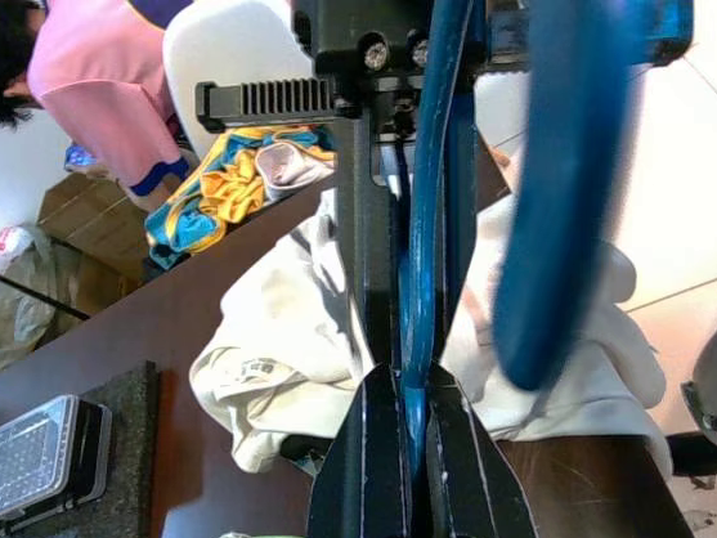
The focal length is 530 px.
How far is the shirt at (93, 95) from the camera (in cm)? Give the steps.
Real size ≈ 22.4 cm
Endpoints: (33, 95), (170, 97)
Apparent size = √((170 - 33)² + (97 - 95)²) = 137 px
Depth = focal length × real size / apparent size = 530 × 22.4 / 137 = 86.7 cm
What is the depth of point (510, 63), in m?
0.121
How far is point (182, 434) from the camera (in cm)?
48.5
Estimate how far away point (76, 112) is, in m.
0.916
